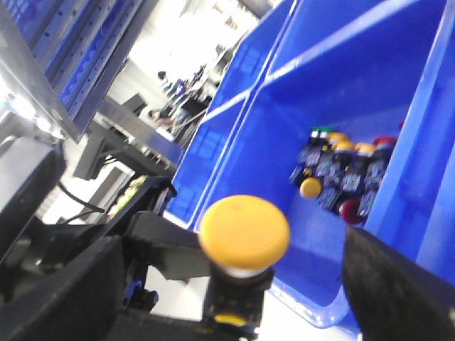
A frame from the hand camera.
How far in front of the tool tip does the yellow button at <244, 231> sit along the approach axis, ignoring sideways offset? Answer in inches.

Still 1.1 in.

